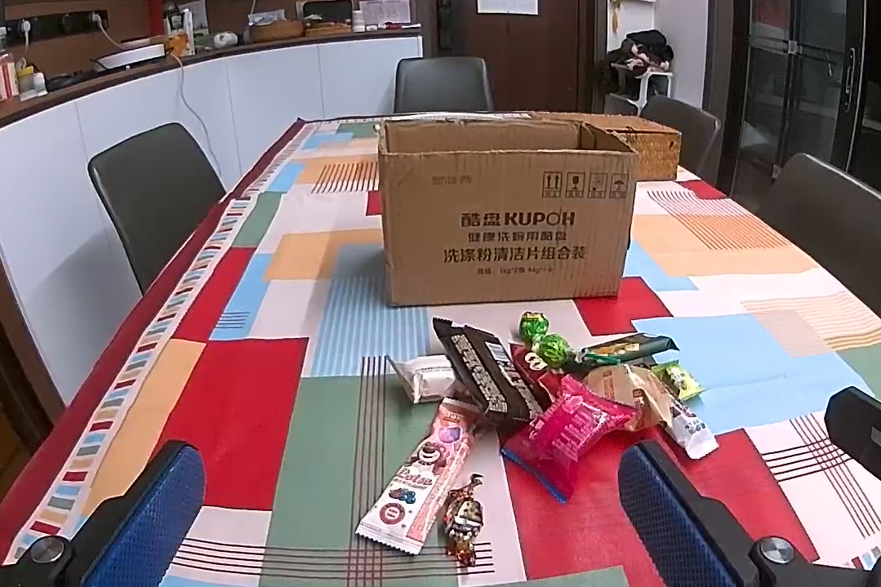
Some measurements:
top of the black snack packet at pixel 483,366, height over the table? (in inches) Approximately 1.3 in
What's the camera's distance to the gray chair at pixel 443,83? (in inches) Approximately 72.7 in
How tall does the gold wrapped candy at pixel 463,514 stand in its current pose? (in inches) Approximately 0.6 in
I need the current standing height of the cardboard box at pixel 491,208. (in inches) Approximately 5.8 in
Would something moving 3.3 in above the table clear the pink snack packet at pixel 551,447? Yep
